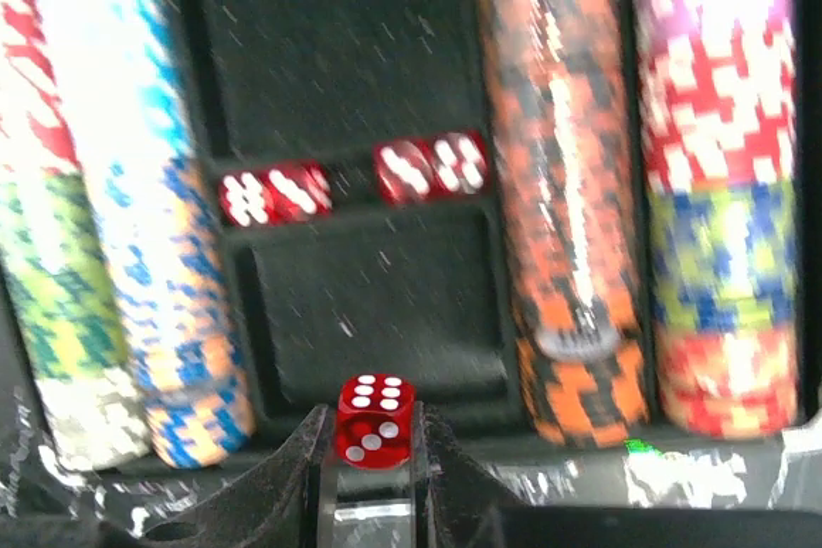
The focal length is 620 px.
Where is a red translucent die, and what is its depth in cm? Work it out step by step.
Position in the image: (403, 163)
Opposite edges: (398, 142), (410, 202)
Span in the image = √((410 - 398)² + (202 - 142)²) = 61 px
Physical span ≈ 2.0 cm
Distance = focal length × physical span / span in the image = 620 × 2.0 / 61 = 20.3 cm
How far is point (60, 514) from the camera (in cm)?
31.1
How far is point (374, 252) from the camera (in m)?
0.23
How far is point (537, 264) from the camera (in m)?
0.18
